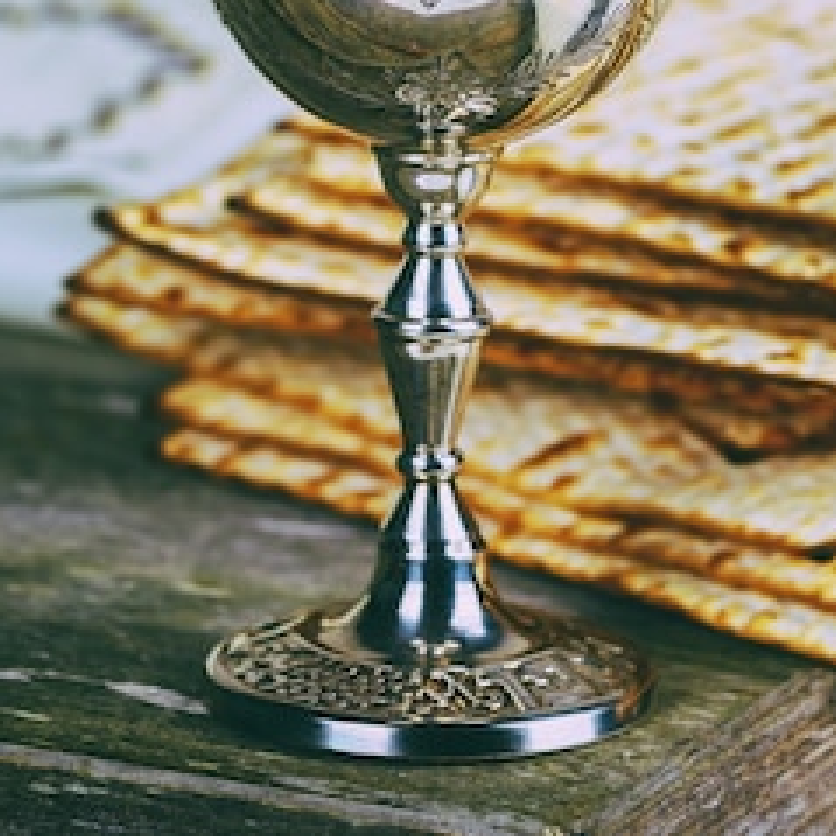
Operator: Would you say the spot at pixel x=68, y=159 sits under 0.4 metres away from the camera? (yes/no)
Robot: No.
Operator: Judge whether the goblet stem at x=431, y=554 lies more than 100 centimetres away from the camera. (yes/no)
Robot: No.
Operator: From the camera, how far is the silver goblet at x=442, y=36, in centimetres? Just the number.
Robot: 59.7
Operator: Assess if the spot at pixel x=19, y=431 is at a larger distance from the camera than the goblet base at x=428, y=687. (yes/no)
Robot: Yes.
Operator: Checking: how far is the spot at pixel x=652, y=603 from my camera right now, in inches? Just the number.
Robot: 26.4
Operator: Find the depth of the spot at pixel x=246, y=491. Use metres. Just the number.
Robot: 0.719
